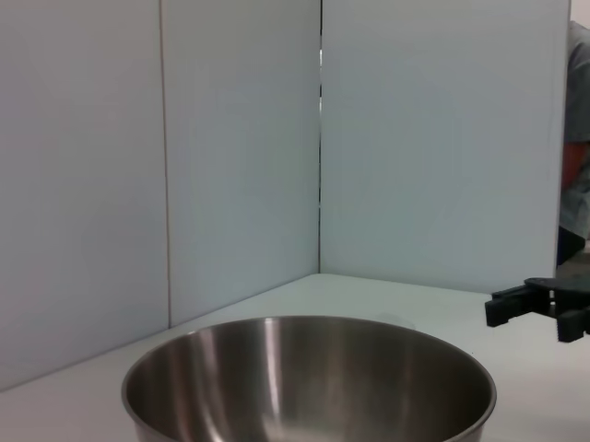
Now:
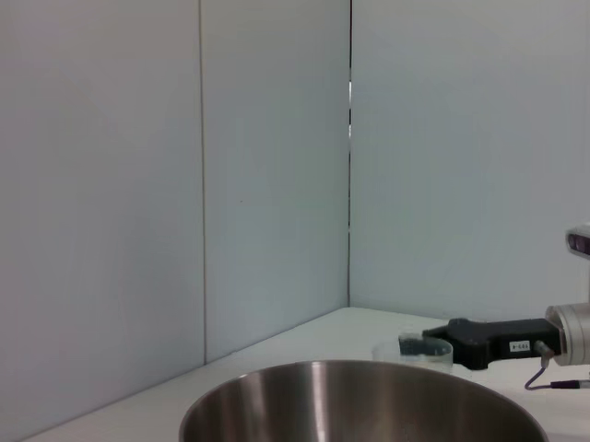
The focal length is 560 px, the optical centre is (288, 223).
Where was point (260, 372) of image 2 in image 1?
[212, 328]
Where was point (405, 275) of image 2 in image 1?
[374, 241]
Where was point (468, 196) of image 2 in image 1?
[436, 160]
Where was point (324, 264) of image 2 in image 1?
[294, 231]
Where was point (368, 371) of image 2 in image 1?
[321, 326]
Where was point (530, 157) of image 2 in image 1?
[496, 119]
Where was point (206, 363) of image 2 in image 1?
[171, 326]
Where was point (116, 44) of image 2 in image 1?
out of view
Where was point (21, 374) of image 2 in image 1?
out of view
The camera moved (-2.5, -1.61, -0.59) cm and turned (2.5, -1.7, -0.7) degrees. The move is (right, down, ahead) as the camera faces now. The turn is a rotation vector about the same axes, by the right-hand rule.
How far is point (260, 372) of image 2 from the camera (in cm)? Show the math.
Match in image 1: (212, 328)
Lens distortion: small
Without the rotation = (212, 328) rotated by (-2.5, 1.7, 0.7) degrees = (227, 352)
Disparity in x = 227 - 260 = -33 px
Pixels from centre = 227 - 288 = -61 px
Depth = (focal length * move right - pixels from centre * move ahead) / disparity = (560 * (-2.5) - (-61) * (-0.59)) / (-33) = (-1400 - 35.99) / (-33) = -1435.99 / (-33) = 43.5 cm
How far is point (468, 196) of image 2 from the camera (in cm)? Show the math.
Match in image 1: (436, 160)
Lens distortion: small
Without the rotation = (436, 160) rotated by (-2.5, 1.7, 0.7) degrees = (454, 186)
Disparity in x = 454 - 468 = -14 px
Pixels from centre = 454 - 288 = 166 px
Depth = (focal length * move right - pixels from centre * move ahead) / disparity = (560 * (-2.5) - 166 * (-0.59)) / (-14) = (-1400 - (-97.94)) / (-14) = -1302.06 / (-14) = 93.0 cm
